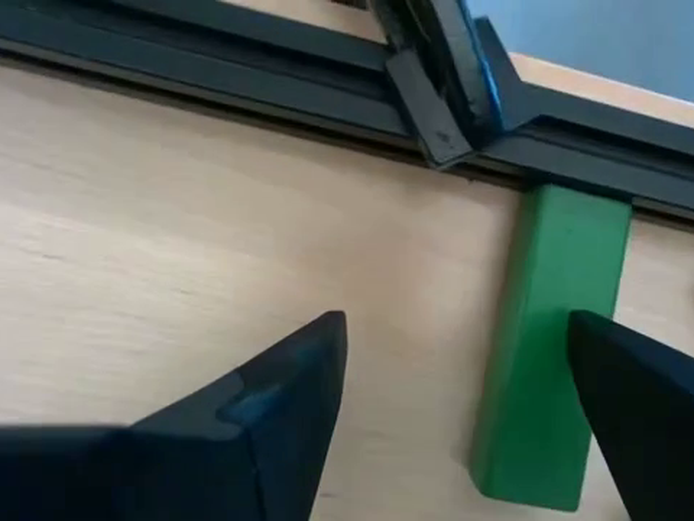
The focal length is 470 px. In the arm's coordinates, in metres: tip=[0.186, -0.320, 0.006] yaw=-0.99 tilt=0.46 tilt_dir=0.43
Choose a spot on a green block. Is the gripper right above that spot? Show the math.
Green block: at (545, 343)
Where the gripper would land: (447, 333)
Gap right in the image ≈ 0.022 m
Gap up in the image ≈ -0.001 m
Image right, in the arm's axes = (cos(yaw), sin(yaw)) = (cos(-0.99), sin(-0.99)) = (0.549, -0.836)
Image up, in the arm's axes = (-sin(yaw), cos(yaw)) = (0.836, 0.549)
Move = gap right × image right + gap up × image up = 0.022 × (0.549, -0.836) + (-0.001) × (0.836, 0.549) = (0.011, -0.019) m
Target = tip + move = (0.186, -0.320) + (0.011, -0.019) = (0.197, -0.339) m
Distance to move = √(0.011² + (-0.019)²) = 0.022 m
Lined up (within 0.02 m)? 0.022 ≥ 0.02, so no
